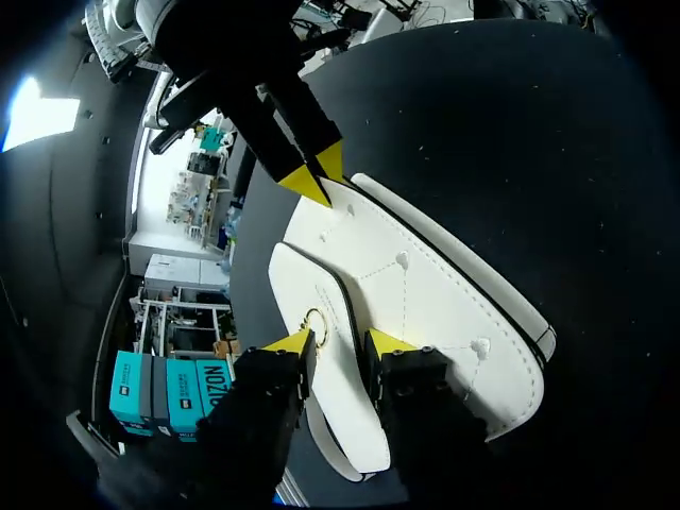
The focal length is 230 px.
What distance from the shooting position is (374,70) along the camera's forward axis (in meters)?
0.188

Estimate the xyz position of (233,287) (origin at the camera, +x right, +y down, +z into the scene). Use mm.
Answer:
(-342, 110, 662)

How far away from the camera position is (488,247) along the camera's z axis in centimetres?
10.0

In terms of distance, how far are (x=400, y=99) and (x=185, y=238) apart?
551.8 centimetres

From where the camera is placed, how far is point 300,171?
12.6 cm

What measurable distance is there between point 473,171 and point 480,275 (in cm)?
6.0

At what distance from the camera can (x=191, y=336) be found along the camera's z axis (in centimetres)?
263.2

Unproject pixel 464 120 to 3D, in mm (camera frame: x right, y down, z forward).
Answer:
(81, -86, 110)

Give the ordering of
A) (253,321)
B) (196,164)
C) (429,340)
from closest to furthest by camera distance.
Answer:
(429,340), (253,321), (196,164)

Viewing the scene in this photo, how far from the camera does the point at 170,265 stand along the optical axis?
353.9 centimetres

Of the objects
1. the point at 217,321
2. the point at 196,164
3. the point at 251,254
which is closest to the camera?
the point at 251,254

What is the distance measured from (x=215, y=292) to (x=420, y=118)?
13.571 ft

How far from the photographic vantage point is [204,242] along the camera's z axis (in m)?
4.306

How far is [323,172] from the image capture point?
137 millimetres

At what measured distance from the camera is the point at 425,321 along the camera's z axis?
8.7 centimetres

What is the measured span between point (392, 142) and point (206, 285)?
4.163 m

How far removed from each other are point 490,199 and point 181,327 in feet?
12.186

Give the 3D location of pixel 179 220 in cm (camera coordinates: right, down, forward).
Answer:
(-367.1, -74.8, 415.8)

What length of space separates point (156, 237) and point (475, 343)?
223.33 inches

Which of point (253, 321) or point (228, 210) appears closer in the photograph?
point (253, 321)

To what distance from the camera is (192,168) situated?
11.848 ft

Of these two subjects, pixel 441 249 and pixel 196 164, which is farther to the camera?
pixel 196 164

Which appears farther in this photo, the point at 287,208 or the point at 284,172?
the point at 287,208
